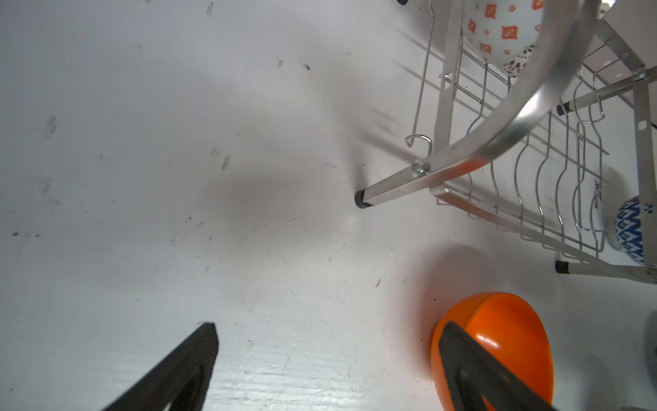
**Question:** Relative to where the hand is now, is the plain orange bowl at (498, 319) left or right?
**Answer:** right

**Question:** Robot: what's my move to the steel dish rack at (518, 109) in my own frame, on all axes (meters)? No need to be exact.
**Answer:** 0.08 m right, 0.08 m up, 0.03 m forward

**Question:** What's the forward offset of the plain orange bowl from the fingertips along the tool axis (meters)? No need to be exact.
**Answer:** 0.08 m

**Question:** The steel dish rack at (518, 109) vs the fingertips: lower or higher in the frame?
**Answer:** higher

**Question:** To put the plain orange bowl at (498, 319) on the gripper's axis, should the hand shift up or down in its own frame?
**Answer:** down

